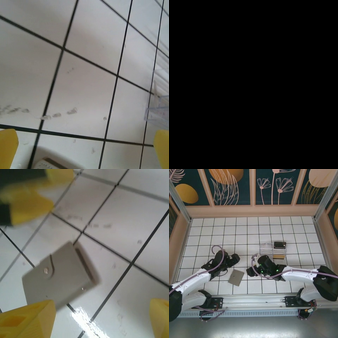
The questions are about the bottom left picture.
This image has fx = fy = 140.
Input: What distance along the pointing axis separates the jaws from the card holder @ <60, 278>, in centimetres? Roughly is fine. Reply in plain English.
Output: Measured along the approach axis, the fingertips are short of the card holder @ <60, 278> by 9 centimetres.
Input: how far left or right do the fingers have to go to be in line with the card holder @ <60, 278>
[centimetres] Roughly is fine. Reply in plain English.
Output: Centering the tool tip on the card holder @ <60, 278> calls for a sideways translation of 6 centimetres to the left.
